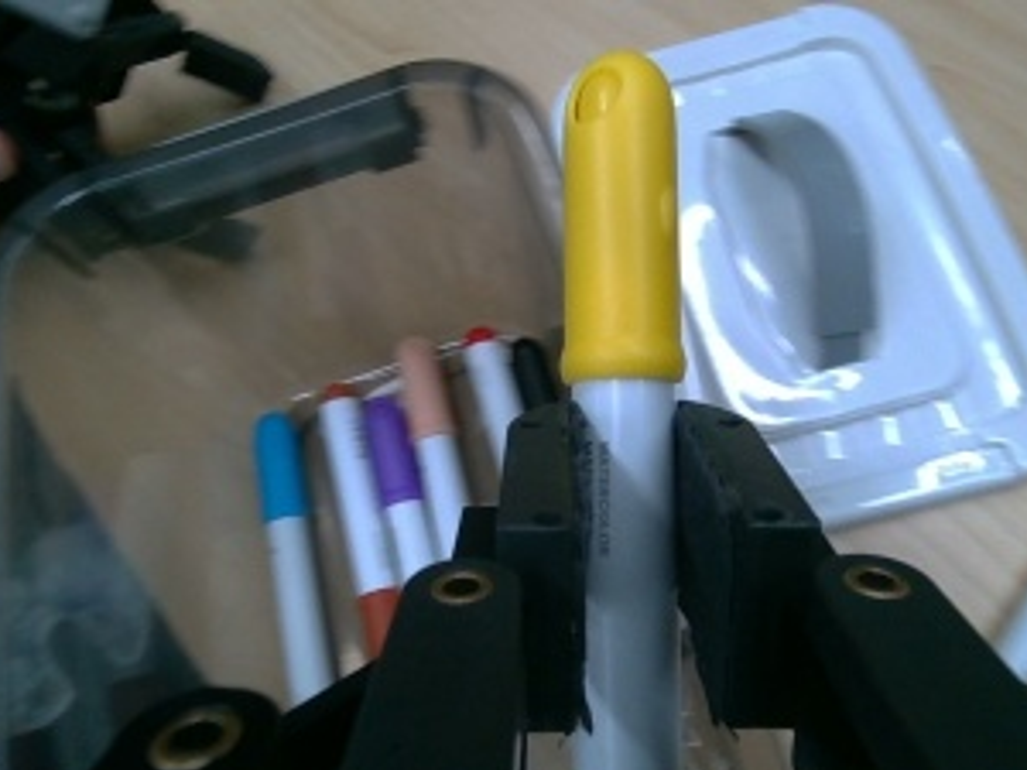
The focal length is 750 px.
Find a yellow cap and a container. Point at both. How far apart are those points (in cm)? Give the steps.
Yellow cap: pixel (624, 220), depth ≈ 10.8 cm
Container: pixel (385, 272), depth ≈ 27.9 cm
Offset across the image ≈ 8.0 cm
Depth offset = 27.9 - 10.8 = 17.1 cm
Straight-line distance = sqrt(offset across the image^2 + depth offset^2) = sqrt(8.0^2 + 17.1^2) = 18.9 cm
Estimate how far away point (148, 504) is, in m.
0.305
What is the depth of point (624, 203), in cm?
10.8
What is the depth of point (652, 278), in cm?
10.7
